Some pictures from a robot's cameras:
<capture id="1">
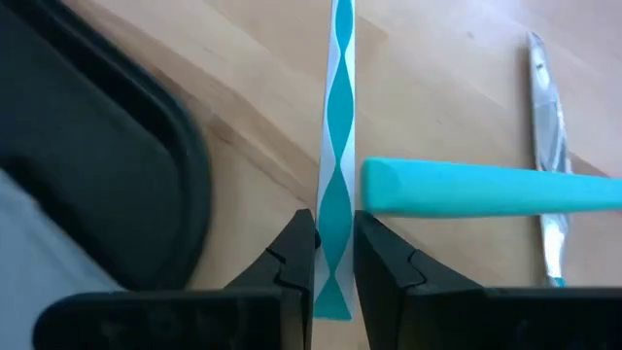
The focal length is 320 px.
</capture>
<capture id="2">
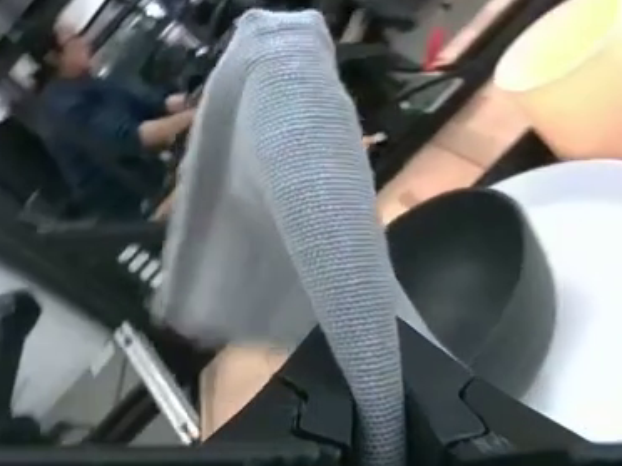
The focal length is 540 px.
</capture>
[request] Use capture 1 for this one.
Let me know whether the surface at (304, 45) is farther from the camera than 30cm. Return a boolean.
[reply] false
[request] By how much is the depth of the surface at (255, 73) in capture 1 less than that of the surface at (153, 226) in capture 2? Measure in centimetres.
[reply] 44.8
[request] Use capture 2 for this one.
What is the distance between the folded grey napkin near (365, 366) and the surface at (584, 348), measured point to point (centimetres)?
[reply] 24.4
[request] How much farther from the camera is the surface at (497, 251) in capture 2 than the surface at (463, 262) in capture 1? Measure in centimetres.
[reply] 18.0
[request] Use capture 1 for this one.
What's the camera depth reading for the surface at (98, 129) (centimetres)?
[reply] 16.5
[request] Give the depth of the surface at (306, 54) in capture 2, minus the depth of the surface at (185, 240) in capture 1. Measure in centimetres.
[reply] -5.7
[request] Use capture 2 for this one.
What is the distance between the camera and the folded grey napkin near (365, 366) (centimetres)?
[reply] 7.6
